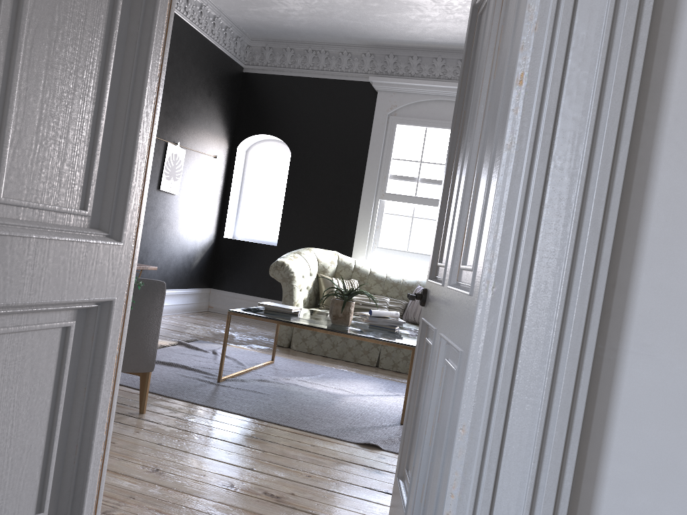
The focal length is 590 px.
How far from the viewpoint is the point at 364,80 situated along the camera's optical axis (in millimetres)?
8038

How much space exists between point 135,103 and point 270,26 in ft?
21.8

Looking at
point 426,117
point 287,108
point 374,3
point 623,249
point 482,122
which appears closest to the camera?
point 623,249

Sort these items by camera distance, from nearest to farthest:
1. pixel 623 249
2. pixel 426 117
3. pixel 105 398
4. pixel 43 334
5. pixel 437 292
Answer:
1. pixel 623 249
2. pixel 43 334
3. pixel 105 398
4. pixel 437 292
5. pixel 426 117

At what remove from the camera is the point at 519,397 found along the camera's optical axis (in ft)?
2.73

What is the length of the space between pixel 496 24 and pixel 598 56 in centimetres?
131

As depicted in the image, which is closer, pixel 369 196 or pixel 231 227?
pixel 369 196

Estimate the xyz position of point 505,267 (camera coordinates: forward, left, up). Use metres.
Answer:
(0.85, -0.23, 0.00)

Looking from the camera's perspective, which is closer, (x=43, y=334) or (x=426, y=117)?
(x=43, y=334)

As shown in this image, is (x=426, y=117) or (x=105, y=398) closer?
(x=105, y=398)

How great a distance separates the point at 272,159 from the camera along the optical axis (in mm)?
8738

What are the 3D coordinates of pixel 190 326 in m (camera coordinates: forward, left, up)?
(6.93, 1.78, -0.67)

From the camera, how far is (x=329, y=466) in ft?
10.3

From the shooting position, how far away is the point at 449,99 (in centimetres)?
760

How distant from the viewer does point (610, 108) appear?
2.58ft

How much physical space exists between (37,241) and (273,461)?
79.3 inches

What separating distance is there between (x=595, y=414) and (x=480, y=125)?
1362 millimetres

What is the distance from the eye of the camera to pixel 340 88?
320 inches

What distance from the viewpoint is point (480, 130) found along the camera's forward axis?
200cm

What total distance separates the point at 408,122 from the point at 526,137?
23.5 feet

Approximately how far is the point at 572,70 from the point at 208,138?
753cm

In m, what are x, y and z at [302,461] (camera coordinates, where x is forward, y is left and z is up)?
(3.15, 0.22, -1.02)

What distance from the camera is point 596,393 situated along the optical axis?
829 mm
